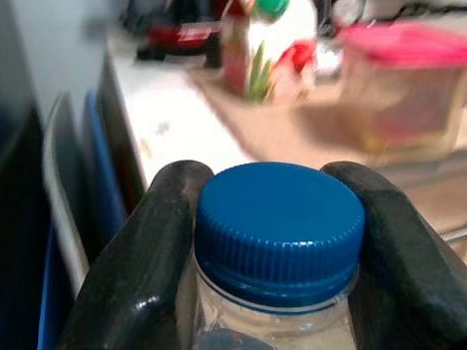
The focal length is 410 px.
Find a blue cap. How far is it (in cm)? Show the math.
Location: (279, 229)
Edges: (195, 224), (361, 245)
Size in pixels = √((361 - 195)² + (245 - 224)²) = 167 px
Real size ≈ 2.8 cm
Depth = focal length × real size / size in pixels = 410 × 2.8 / 167 = 6.9 cm
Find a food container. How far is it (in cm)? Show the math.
Location: (407, 73)
Edges: (344, 81), (465, 99)
Size in pixels = √((465 - 344)² + (99 - 81)²) = 122 px
Real size ≈ 7.3 cm
Depth = focal length × real size / size in pixels = 410 × 7.3 / 122 = 24.5 cm
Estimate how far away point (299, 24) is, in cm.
36.0
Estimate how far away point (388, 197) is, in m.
0.077
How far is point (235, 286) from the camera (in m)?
0.066
